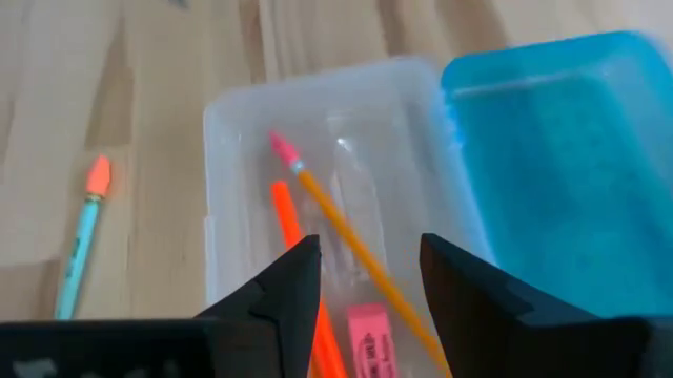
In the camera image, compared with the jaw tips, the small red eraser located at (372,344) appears lower.
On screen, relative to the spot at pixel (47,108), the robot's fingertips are lower.
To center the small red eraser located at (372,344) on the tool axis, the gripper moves 0.4 centimeters to the right and 7.8 centimeters down.
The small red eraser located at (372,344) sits 8.6 centimeters from the gripper's fingertips.
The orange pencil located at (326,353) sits 9.0 centimeters from the gripper's fingertips.
